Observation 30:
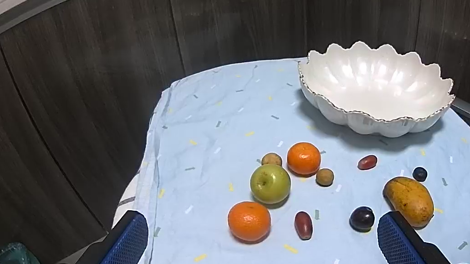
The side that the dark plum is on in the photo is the right.
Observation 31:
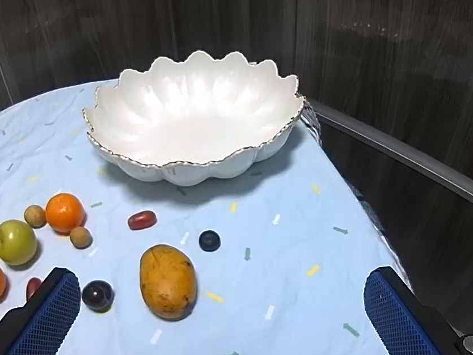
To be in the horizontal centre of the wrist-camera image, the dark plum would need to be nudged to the right.
